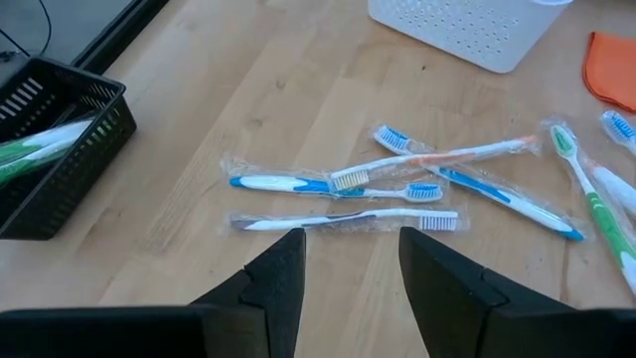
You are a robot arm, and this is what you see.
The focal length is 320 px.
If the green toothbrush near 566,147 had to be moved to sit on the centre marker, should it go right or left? left
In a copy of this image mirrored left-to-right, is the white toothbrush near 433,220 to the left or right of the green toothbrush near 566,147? right
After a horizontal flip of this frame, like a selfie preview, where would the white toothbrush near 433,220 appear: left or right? left
